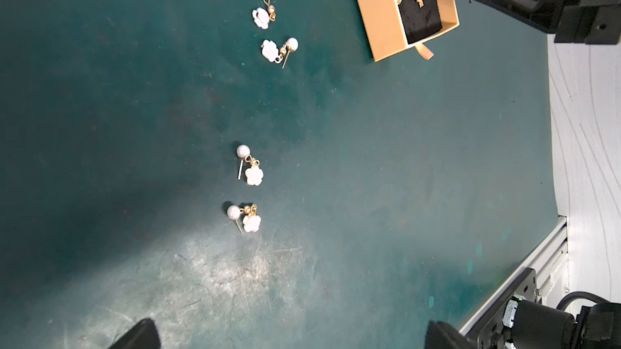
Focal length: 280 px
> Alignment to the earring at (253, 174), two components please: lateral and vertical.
Left: 2.4 cm, then up: 1.6 cm.
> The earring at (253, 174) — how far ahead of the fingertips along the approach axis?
9.0 cm.
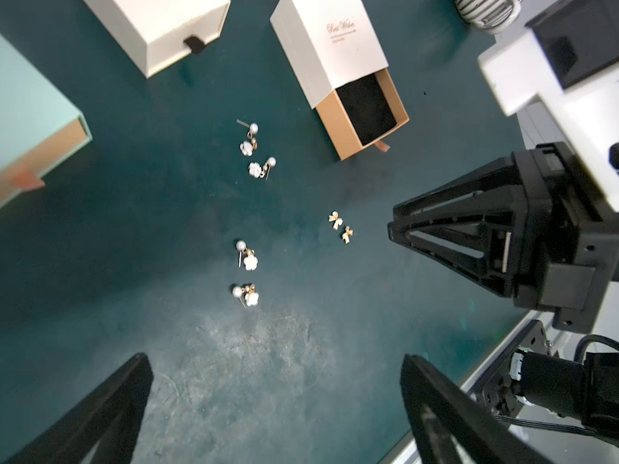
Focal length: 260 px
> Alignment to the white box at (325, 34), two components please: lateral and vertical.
Right: 4.4 cm, then up: 12.8 cm.
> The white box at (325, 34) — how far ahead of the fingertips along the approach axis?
22.4 cm.
